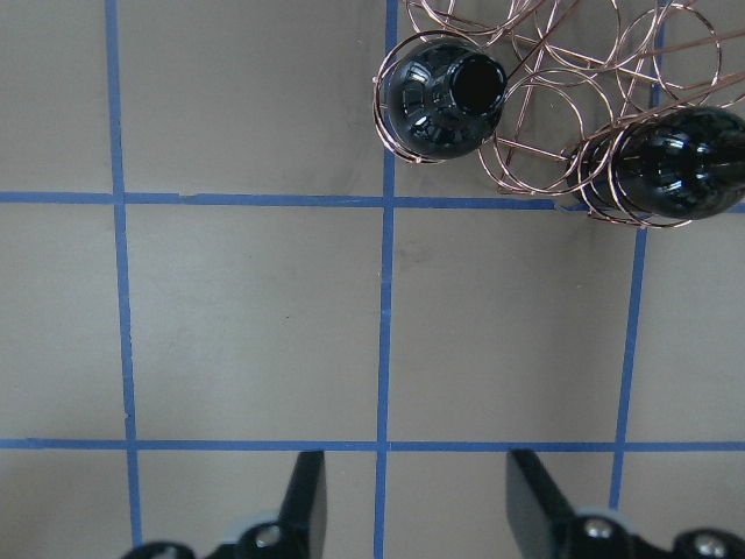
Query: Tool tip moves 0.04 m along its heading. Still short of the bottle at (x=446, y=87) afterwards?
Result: yes
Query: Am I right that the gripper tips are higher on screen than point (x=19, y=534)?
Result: Yes.
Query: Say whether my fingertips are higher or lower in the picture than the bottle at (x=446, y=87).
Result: In the picture, the fingertips appear lower than the bottle at (x=446, y=87).
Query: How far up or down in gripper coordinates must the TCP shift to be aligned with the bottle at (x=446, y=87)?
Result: Move the gripper 0.133 m up.
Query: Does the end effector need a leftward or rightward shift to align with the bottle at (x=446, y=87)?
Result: Right, as far as I can tell.
